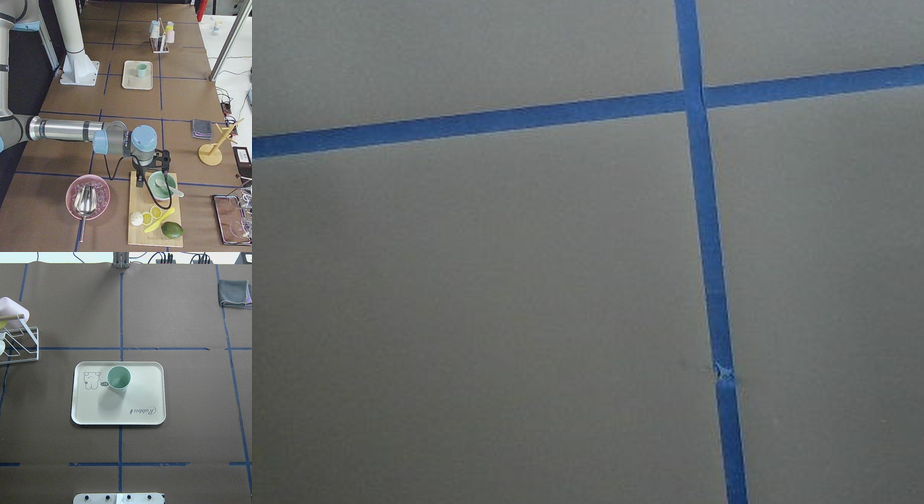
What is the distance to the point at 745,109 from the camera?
0.333m

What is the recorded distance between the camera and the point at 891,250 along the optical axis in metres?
0.336

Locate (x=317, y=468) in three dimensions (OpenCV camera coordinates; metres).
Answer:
(-0.132, 0.106, 0.364)

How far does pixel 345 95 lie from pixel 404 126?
31 mm

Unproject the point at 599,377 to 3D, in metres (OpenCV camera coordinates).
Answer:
(0.006, 0.062, 0.352)

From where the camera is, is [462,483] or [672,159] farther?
[462,483]

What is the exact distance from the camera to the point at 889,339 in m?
0.341

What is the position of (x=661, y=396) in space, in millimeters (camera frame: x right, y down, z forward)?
(36, 71, 351)

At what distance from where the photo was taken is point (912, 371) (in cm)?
34.2

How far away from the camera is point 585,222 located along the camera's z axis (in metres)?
0.344

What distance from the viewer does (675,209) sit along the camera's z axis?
34.1 cm

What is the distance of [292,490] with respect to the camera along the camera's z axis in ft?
1.202

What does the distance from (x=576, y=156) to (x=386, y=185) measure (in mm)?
92

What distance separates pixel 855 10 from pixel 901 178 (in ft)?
0.273

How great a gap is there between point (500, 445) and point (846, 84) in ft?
0.796

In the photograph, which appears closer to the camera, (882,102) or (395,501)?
(882,102)

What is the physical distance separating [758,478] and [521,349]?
0.133m

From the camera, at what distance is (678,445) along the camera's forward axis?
1.157ft

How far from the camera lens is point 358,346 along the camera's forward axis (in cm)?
35.7

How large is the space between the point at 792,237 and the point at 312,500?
26.9 cm
